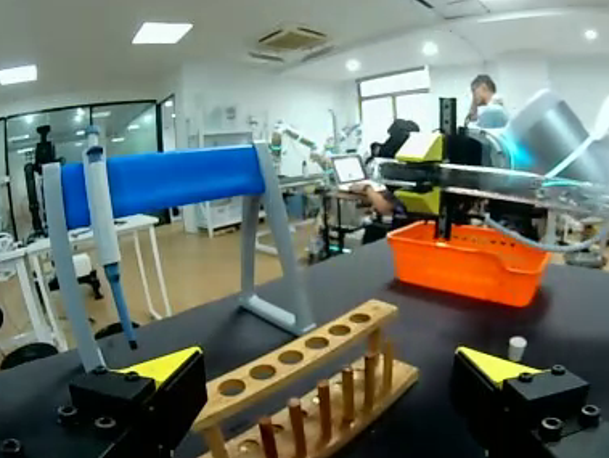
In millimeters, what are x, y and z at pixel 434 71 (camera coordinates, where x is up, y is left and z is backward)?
(2690, -2172, -5061)

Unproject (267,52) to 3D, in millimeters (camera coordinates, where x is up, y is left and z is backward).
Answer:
(2551, 567, -4458)

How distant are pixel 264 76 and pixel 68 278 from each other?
5523 millimetres

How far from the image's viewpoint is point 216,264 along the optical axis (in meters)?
3.39

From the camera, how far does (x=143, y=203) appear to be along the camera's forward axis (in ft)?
1.15

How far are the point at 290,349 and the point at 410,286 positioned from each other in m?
0.38

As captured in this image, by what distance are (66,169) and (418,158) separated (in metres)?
0.34

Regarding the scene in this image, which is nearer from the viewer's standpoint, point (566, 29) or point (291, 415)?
point (291, 415)

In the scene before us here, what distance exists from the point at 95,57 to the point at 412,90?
5.04 metres

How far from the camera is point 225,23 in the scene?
3.28 meters

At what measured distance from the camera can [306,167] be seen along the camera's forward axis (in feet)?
12.82

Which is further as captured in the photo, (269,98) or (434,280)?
(269,98)

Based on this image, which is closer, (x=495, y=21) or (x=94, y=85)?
(x=495, y=21)

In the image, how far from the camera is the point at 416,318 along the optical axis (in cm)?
48.6

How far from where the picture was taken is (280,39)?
3985 millimetres

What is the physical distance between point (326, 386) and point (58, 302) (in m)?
3.36

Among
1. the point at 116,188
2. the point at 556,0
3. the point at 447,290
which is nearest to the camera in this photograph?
the point at 116,188

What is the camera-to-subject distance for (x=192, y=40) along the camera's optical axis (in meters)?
3.66

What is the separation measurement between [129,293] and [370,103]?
5298mm

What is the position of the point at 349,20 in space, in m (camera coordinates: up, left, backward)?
(2.454, -0.490, -3.445)

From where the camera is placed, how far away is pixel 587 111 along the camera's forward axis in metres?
3.38

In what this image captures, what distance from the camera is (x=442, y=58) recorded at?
4.63m

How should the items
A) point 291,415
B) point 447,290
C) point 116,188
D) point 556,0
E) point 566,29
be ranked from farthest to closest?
point 566,29 > point 556,0 > point 447,290 > point 116,188 > point 291,415
